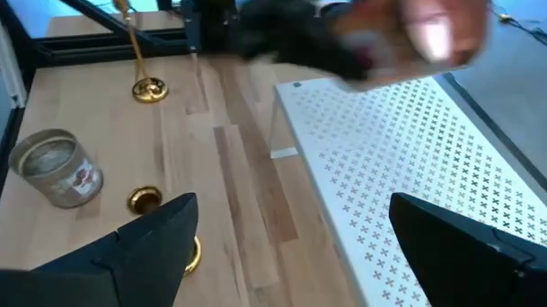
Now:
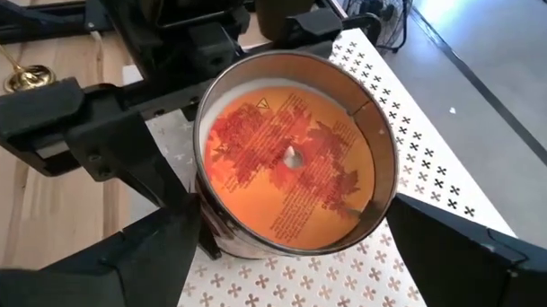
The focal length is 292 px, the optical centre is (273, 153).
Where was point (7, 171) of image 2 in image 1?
[148, 156]
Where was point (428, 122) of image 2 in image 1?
[478, 133]
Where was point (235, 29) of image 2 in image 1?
moved
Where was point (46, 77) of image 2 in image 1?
[163, 89]
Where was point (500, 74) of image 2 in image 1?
[500, 103]
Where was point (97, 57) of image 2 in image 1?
[197, 74]
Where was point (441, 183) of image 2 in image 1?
[490, 169]
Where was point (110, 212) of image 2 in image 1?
[230, 191]
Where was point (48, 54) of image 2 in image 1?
[159, 70]
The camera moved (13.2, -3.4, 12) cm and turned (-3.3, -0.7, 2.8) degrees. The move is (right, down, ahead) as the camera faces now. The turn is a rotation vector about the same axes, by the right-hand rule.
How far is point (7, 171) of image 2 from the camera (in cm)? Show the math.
In image 1: (148, 156)
Lens distortion: small
Corrected for the turn = (148, 156) rotated by (3.3, 0.7, -2.8) degrees = (152, 145)
Shift in x = 152 - 7 = 145 px
Pixels from centre = 152 - 273 = -121 px
Depth = (focal length · move right - pixels from centre · move ahead) / shift = (292 · 13.2 - (-121) · 12) / 145 = (3854.4 - (-1452)) / 145 = 5306.4 / 145 = 36.6 cm
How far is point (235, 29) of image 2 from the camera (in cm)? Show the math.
In image 1: it moved, so can't triangulate
Estimated depth ≈ 15.8 cm
